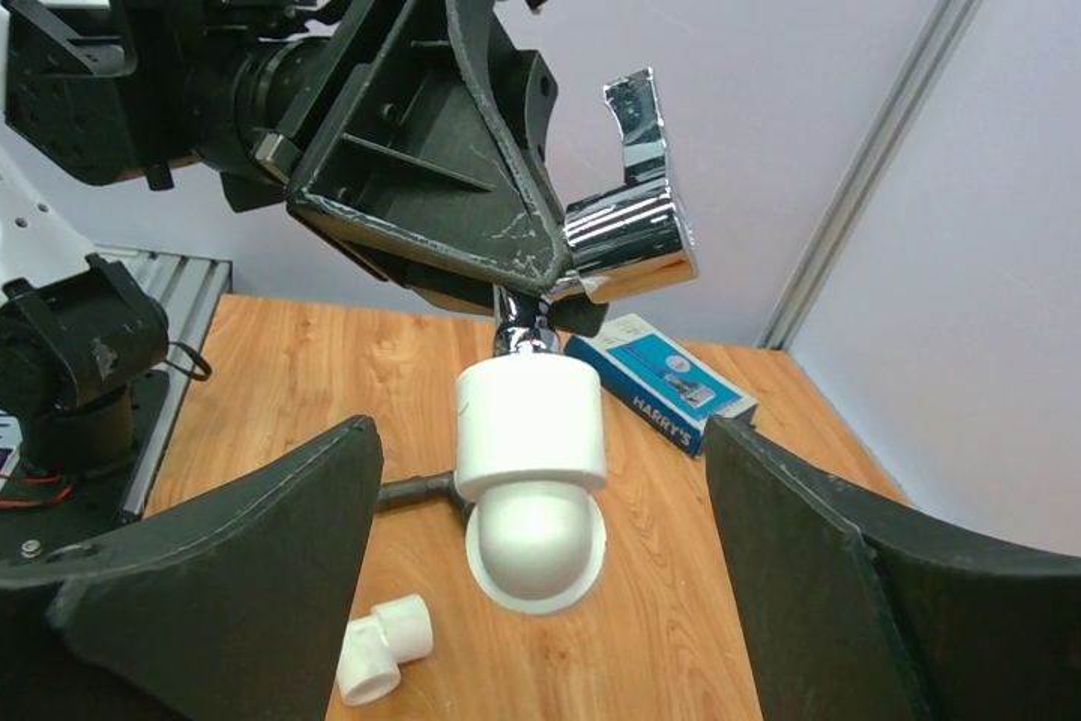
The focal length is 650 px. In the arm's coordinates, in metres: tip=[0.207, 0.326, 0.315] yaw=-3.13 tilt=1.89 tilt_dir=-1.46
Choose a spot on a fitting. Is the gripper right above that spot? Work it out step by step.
Fitting: at (530, 451)
Spot straight below the gripper: (524, 434)
Gap right in the image ≈ 0.001 m
Gap up in the image ≈ -0.008 m
Image right, in the arm's axes = (cos(yaw), sin(yaw)) = (cos(-3.13), sin(-3.13)) = (-1.000, -0.012)
Image up, in the arm's axes = (-sin(yaw), cos(yaw)) = (0.012, -1.000)
Move = gap right × image right + gap up × image up = 0.001 × (-1.000, -0.012) + (-0.008) × (0.012, -1.000) = (-0.001, 0.008) m
Target = tip + move = (0.207, 0.326) + (-0.001, 0.008) = (0.206, 0.334) m
Length of the move = √((-0.001)² + 0.008²) = 0.008 m
Lined up (within 0.02 m)? 0.008 < 0.02, so yes
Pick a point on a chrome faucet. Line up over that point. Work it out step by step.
Chrome faucet: at (625, 239)
Spot straight below the gripper: (524, 434)
Gap right in the image ≈ 0.013 m
Gap up in the image ≈ 0.034 m
Image right, in the arm's axes = (cos(yaw), sin(yaw)) = (cos(-3.13), sin(-3.13)) = (-1.000, -0.012)
Image up, in the arm's axes = (-sin(yaw), cos(yaw)) = (0.012, -1.000)
Move = gap right × image right + gap up × image up = 0.013 × (-1.000, -0.012) + 0.034 × (0.012, -1.000) = (-0.013, -0.034) m
Target = tip + move = (0.207, 0.326) + (-0.013, -0.034) = (0.194, 0.292) m
Length of the move = √((-0.013)² + (-0.034)²) = 0.036 m
Lined up before moving (within 0.02 m)? 0.036 ≥ 0.02, so no
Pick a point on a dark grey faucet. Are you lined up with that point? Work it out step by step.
Dark grey faucet: at (416, 490)
Spot straight below the gripper: (524, 434)
Gap right in the image ≈ -0.029 m
Gap up in the image ≈ 0.254 m, after correcting for the viewing angle (in raw pixels, the point is below the landing spot)
Image right, in the arm's axes = (cos(yaw), sin(yaw)) = (cos(-3.13), sin(-3.13)) = (-1.000, -0.012)
Image up, in the arm's axes = (-sin(yaw), cos(yaw)) = (0.012, -1.000)
Move = gap right × image right + gap up × image up = -0.029 × (-1.000, -0.012) + 0.254 × (0.012, -1.000) = (0.032, -0.254) m
Target = tip + move = (0.207, 0.326) + (0.032, -0.254) = (0.239, 0.072) m
Length of the move = √(0.032² + (-0.254)²) = 0.256 m
Lined up (within 0.02 m)? 0.256 ≥ 0.02, so no
